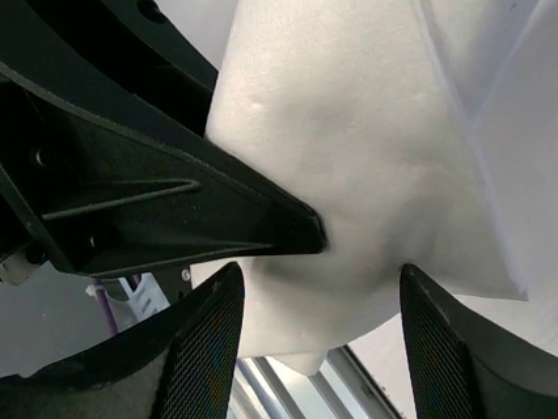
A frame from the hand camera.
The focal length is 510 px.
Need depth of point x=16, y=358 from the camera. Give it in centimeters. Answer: Roughly 56.3 centimeters from the viewpoint.
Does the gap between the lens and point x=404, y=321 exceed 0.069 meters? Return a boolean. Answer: True
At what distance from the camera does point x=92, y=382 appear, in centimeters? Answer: Roughly 6.8 centimeters.
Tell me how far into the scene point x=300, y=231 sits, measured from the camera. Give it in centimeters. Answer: I'd say 13.7 centimeters.
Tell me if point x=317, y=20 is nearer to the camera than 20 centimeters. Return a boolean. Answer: True
